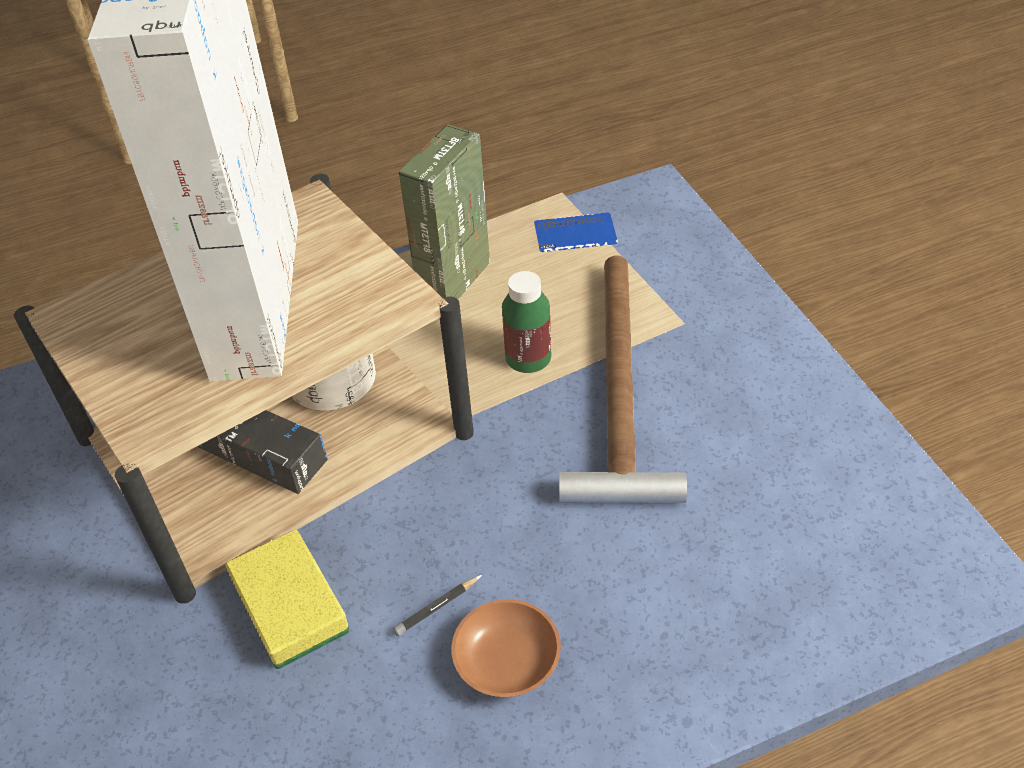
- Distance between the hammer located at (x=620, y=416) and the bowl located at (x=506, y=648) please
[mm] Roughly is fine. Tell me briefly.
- It's about 246 millimeters.
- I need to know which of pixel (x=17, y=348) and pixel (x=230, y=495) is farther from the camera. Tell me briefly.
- Pixel (x=17, y=348) sits farther back.
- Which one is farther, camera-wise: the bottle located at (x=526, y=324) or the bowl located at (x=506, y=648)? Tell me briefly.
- It's the bottle.
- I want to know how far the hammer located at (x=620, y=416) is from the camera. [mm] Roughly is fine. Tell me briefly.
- Its depth is about 1036 millimeters.
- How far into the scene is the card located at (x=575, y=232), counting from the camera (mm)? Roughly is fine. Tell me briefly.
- The card located at (x=575, y=232) sits about 1251 millimeters away.
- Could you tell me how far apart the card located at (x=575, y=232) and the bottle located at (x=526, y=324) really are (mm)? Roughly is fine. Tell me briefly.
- I get 225 millimeters.
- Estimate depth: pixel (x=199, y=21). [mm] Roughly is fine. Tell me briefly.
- Roughly 716 millimeters.
